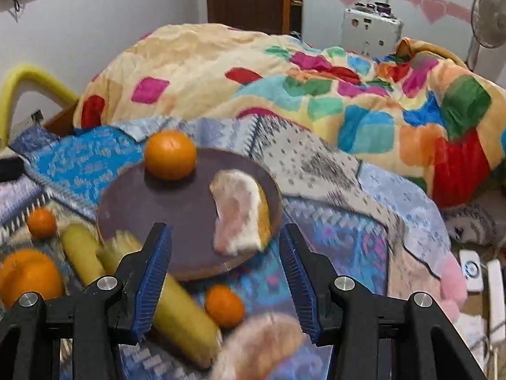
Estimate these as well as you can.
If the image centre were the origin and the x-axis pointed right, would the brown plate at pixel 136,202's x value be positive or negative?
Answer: Negative.
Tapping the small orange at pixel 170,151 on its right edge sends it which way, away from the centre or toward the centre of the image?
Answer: Away from the centre.
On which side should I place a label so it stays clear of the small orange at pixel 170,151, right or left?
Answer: Right.
